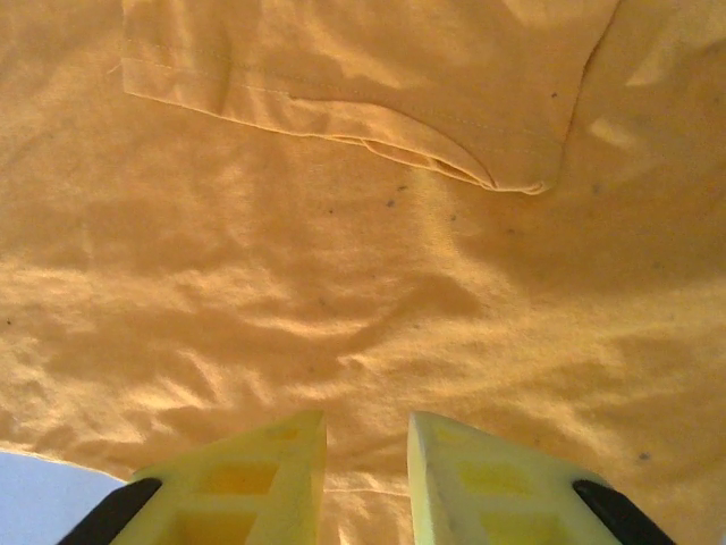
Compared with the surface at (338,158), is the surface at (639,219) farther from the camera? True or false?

False.

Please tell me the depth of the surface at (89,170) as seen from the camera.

Maybe 19 cm.

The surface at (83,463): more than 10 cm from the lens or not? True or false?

True.

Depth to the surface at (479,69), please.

The camera is 14 cm from the surface at (479,69).

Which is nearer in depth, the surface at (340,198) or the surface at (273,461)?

It's the surface at (273,461).

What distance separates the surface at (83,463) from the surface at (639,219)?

Roughly 27 cm.

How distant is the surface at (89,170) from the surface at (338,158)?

Just about 12 cm.

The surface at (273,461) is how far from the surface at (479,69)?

Around 13 cm.

